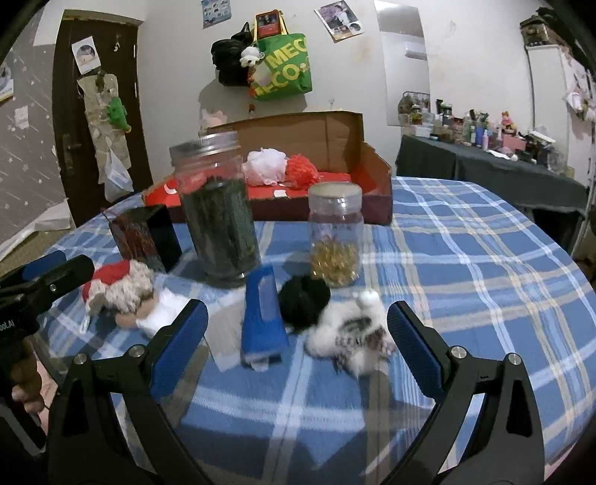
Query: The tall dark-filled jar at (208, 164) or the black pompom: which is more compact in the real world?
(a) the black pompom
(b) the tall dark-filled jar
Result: (a)
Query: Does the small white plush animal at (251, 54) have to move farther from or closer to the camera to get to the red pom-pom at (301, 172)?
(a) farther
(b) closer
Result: (b)
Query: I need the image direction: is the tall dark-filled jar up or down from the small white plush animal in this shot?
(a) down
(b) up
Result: (a)
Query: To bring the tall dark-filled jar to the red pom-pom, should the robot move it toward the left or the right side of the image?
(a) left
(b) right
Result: (b)
